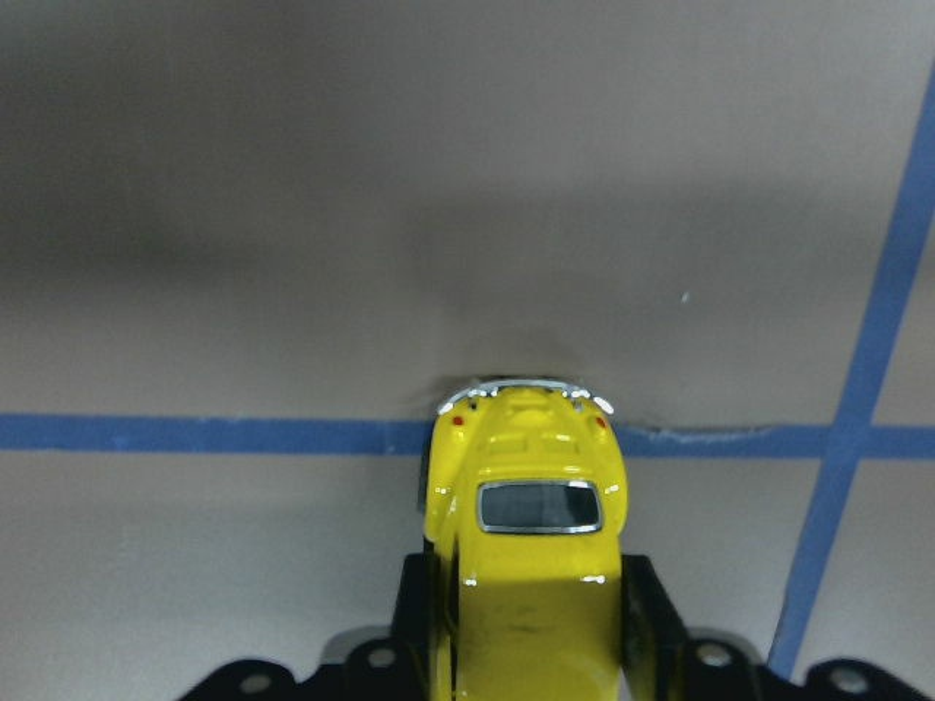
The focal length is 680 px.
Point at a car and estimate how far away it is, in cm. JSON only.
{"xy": [528, 473], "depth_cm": 14.1}
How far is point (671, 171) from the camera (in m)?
0.150
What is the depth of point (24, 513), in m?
0.174
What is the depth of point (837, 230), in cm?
15.7
